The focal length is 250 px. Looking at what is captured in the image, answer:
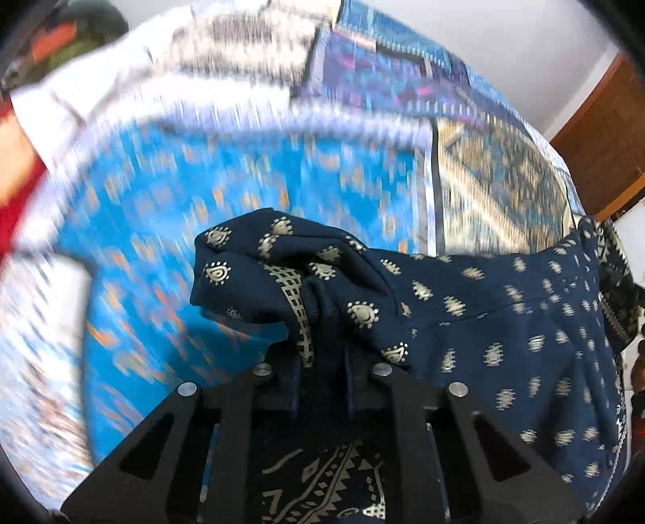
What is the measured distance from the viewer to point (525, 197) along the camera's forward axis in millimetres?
167

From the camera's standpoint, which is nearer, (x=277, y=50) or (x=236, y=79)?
(x=236, y=79)

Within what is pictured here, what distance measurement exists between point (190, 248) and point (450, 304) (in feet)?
0.502

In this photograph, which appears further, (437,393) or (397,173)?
(397,173)

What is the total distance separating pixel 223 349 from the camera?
11.6cm

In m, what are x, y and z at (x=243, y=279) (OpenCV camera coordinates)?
(-0.029, 0.007, 0.087)

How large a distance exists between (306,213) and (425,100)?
0.635 ft

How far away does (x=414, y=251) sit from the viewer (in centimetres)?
16.9

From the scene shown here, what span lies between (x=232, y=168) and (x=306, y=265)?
0.107 metres

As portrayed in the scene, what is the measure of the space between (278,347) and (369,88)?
260 mm

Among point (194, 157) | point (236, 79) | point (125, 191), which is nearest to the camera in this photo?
point (125, 191)

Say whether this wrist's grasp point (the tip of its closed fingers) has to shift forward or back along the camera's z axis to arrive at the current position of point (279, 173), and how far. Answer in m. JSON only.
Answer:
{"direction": "forward", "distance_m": 0.031}

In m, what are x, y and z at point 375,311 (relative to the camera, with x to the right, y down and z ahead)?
(0.019, 0.019, 0.087)

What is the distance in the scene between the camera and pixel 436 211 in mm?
171

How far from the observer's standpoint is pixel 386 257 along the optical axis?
0.443 ft

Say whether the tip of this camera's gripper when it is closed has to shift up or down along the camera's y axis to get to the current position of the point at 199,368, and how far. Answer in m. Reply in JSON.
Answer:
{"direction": "down", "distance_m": 0.022}

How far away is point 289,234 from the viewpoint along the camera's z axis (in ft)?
0.317

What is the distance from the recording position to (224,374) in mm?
111

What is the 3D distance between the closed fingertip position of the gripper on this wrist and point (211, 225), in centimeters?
9.3

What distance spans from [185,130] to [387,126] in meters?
0.160

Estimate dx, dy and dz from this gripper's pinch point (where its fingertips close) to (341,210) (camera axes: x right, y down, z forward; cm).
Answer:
(1.3, -6.8, 3.4)

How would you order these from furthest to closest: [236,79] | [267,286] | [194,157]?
[236,79]
[194,157]
[267,286]

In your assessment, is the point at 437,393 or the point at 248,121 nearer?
the point at 437,393

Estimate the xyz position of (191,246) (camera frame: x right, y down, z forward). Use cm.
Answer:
(-8.1, -0.8, 13.7)

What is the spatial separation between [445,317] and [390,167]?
0.113m

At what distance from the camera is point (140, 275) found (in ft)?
0.375

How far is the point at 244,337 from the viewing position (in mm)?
120
